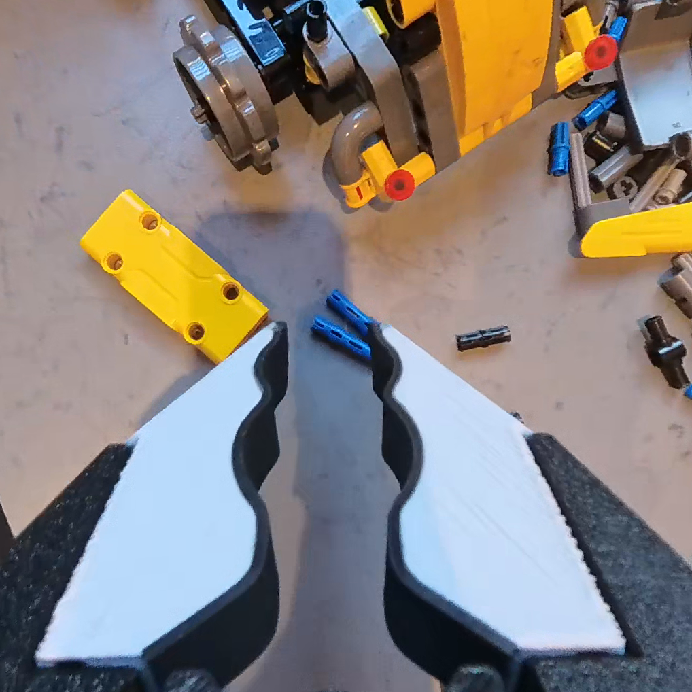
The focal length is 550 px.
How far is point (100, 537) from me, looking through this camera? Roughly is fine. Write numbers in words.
seven centimetres
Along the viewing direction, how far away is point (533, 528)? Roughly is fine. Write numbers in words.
eight centimetres
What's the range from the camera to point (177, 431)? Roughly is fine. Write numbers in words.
ten centimetres
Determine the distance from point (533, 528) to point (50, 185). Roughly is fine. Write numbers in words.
seventeen centimetres
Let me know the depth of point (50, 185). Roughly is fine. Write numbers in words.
seventeen centimetres
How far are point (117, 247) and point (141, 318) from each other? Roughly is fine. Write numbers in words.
two centimetres
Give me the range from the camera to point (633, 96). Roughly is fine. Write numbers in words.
seventeen centimetres
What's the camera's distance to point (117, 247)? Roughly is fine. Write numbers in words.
seventeen centimetres
